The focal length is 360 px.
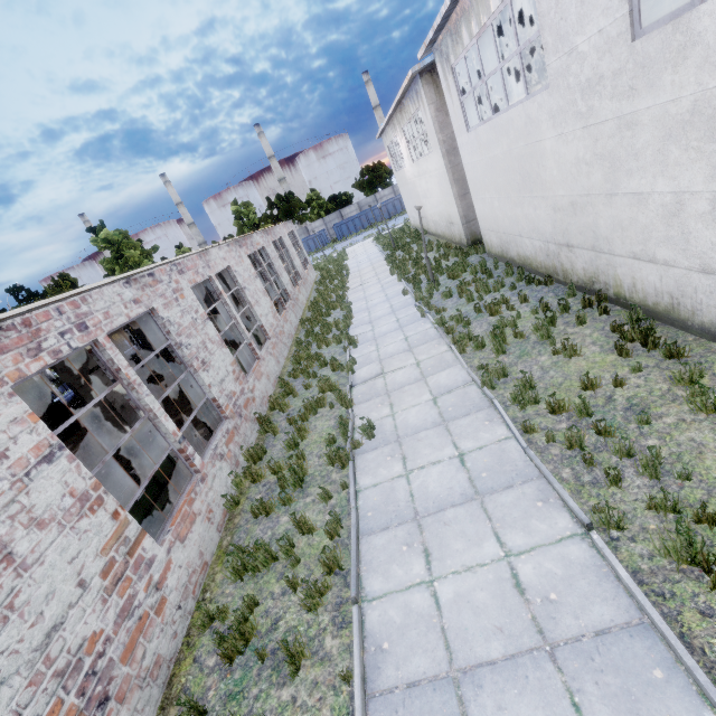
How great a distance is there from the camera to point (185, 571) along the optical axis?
592cm

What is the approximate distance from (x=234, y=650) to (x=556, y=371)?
7193mm

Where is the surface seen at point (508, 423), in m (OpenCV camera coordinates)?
(2.67, 1.16, 6.36)

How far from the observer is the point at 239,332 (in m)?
12.0

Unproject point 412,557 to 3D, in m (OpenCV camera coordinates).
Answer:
(0.77, 2.82, 5.05)

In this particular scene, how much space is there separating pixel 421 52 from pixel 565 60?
8.17 meters

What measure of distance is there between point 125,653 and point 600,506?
6284 millimetres

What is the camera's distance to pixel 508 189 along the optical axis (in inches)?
453

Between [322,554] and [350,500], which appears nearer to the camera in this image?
[322,554]

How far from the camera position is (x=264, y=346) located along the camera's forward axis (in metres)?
13.6

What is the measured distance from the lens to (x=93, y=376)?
9.36 metres

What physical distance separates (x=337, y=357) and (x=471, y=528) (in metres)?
8.45

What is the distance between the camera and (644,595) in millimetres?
3557

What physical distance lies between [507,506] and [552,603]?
4.40ft

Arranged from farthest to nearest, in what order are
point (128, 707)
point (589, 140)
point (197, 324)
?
point (197, 324)
point (589, 140)
point (128, 707)

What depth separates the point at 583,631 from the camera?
3.62m

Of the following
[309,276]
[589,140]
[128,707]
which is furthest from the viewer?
[309,276]

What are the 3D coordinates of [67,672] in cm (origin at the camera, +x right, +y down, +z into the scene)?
(-317, 343, 390)

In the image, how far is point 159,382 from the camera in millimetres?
20234

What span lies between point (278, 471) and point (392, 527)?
3.02m

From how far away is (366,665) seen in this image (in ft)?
13.6

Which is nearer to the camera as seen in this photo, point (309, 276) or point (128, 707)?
point (128, 707)

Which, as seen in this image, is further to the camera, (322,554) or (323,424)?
(323,424)
